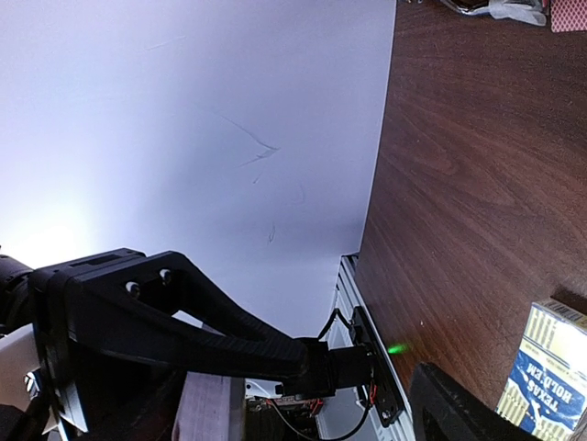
Q: Which has more distance from the camera: the point at (293, 87) or the point at (171, 228)?
A: Between the point at (171, 228) and the point at (293, 87), the greater distance from the camera belongs to the point at (171, 228).
Q: Say which is more distant from the camera: the point at (71, 241) or the point at (197, 396).
A: Between the point at (71, 241) and the point at (197, 396), the one lying at greater depth is the point at (71, 241).
Q: Quick one: depth of the point at (166, 189)?
A: The picture puts the point at (166, 189) at a depth of 47.2 centimetres.
Q: The point at (127, 184) is how far from the camera?
A: The depth of the point at (127, 184) is 45.8 centimetres.
